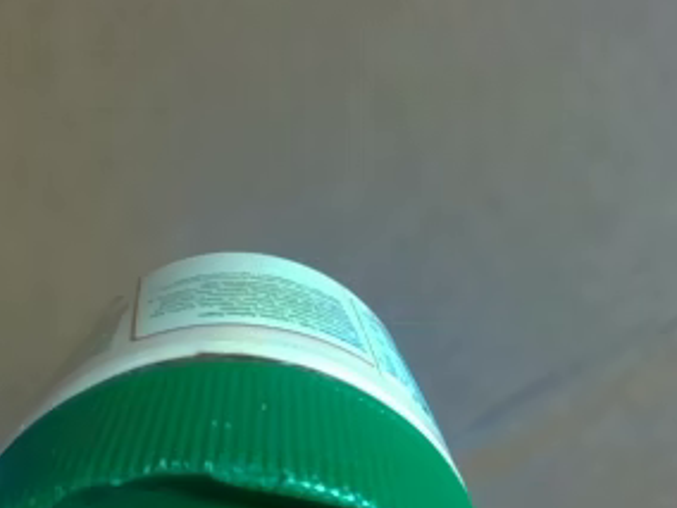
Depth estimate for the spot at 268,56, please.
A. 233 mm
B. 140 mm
A

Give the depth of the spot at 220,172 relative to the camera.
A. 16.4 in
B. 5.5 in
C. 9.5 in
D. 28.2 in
C

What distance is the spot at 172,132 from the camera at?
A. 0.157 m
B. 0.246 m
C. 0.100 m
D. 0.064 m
B

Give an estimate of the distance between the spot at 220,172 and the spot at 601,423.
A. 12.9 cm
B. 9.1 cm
A

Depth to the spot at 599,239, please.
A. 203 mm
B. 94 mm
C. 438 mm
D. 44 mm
A

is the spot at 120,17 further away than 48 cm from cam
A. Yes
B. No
B

